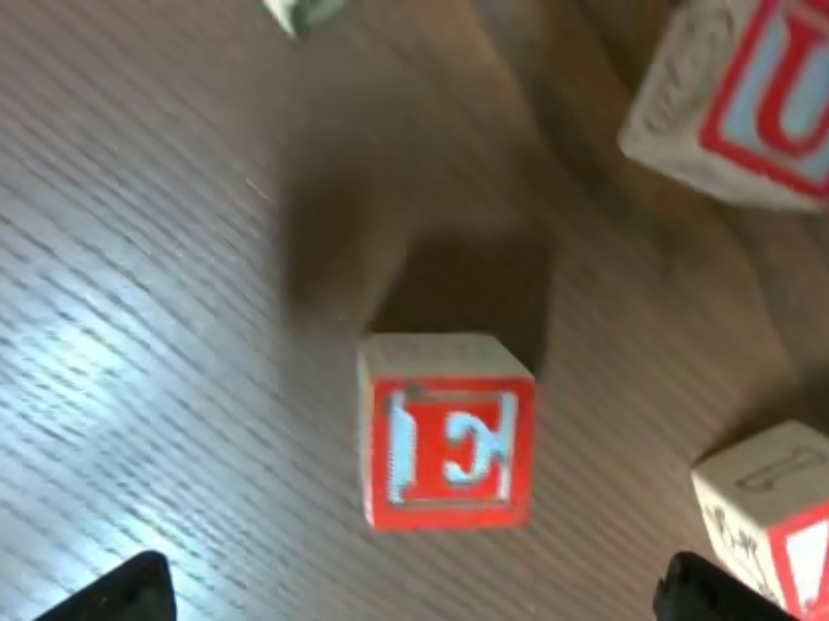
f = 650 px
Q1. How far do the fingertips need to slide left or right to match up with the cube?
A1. 3.3 inches to the right, roughly.

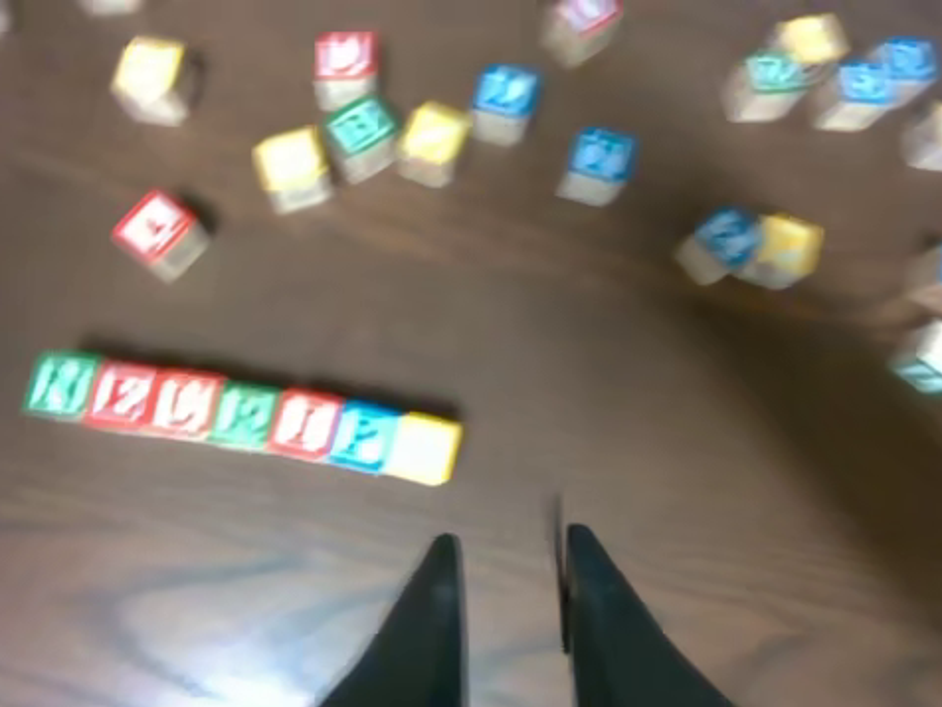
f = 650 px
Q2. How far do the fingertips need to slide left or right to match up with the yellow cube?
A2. 1.6 inches to the left, roughly.

